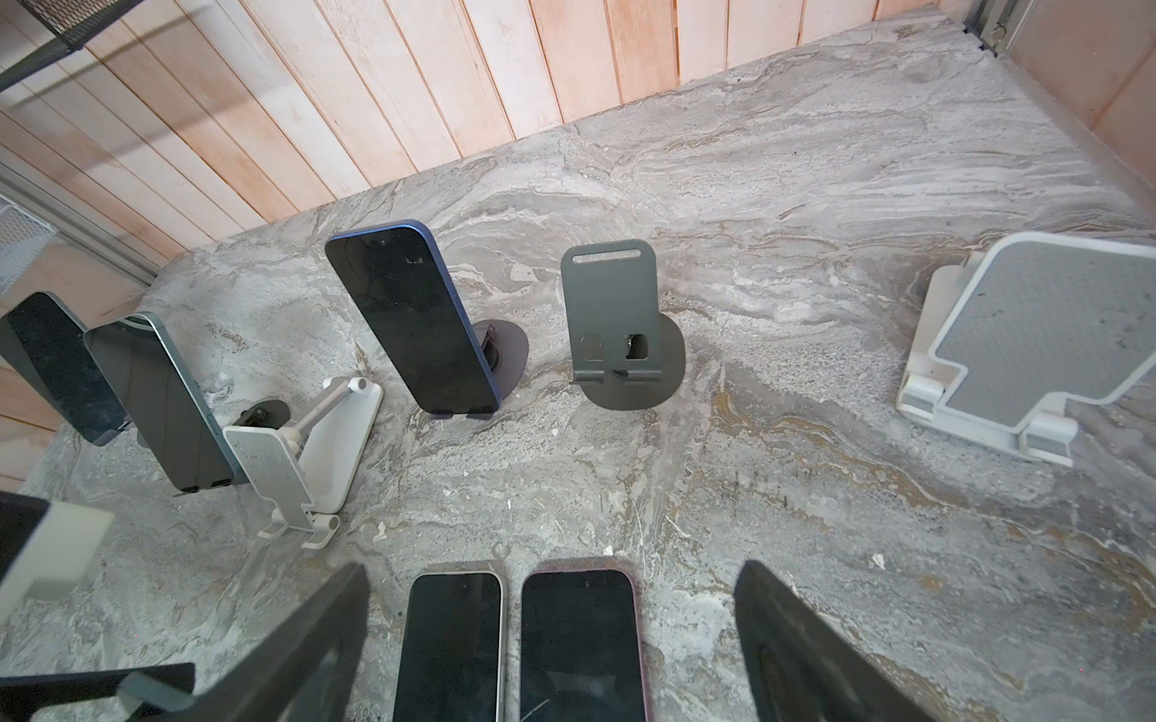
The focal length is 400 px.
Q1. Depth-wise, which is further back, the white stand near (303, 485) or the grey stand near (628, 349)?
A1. The white stand

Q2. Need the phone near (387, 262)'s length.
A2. 14 cm

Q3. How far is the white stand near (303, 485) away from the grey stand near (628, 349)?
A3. 26 cm

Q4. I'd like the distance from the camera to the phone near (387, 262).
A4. 24 cm

